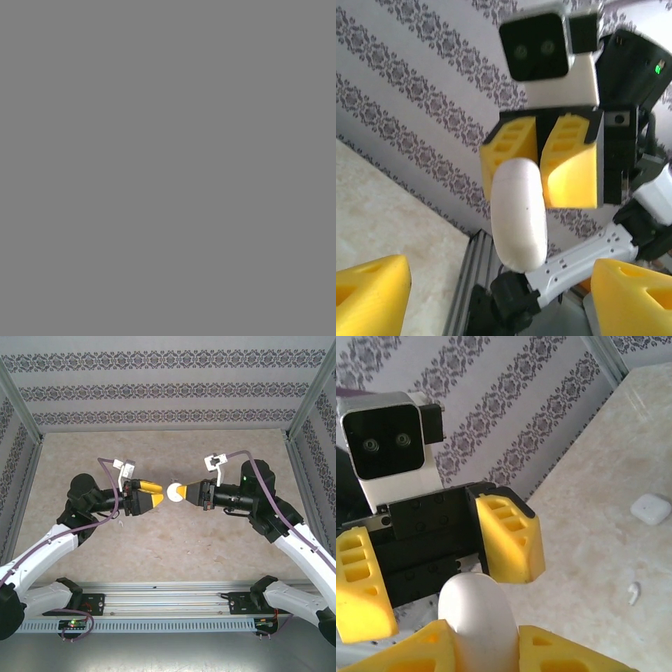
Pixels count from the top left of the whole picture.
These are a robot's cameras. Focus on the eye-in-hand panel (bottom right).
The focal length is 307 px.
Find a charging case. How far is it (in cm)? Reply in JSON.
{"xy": [650, 508], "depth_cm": 48.1}
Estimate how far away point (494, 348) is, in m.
0.701
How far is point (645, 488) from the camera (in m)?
0.535
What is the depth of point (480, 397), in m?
0.724
